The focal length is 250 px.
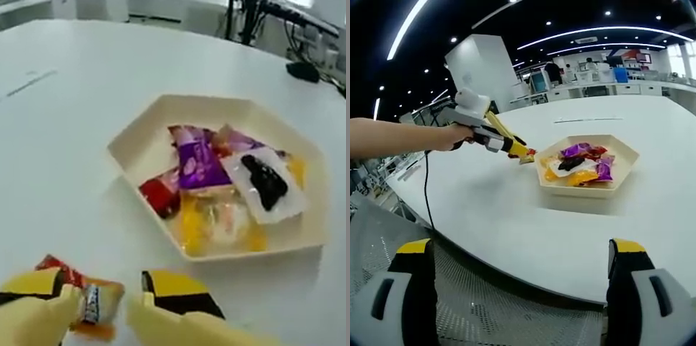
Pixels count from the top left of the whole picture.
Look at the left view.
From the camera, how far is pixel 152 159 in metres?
0.234

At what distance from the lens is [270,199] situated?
0.177 m

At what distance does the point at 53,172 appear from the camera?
211 millimetres

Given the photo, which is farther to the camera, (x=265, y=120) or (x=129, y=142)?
(x=265, y=120)

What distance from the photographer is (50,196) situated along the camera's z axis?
19.1cm

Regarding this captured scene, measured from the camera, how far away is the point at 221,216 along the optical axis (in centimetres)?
16.6

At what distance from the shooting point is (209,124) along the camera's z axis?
0.934 ft

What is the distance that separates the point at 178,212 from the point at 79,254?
80 millimetres

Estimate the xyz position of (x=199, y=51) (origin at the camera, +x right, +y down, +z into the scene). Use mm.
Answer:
(74, -270, 518)

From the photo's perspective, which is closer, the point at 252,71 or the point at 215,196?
the point at 215,196

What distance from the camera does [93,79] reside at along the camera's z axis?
1.180 ft

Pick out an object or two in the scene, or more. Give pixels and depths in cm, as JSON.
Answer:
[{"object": "cream hexagonal tray", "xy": [127, 149], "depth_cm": 21.6}, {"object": "purple packet", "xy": [195, 161], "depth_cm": 19.3}]

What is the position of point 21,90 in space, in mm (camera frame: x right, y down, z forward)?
(-233, -134, 324)

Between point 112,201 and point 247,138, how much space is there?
0.146 m

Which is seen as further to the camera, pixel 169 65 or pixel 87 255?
pixel 169 65

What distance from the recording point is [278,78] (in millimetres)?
460

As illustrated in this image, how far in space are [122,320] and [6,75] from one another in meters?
0.456

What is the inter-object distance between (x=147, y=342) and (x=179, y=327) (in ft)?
0.076
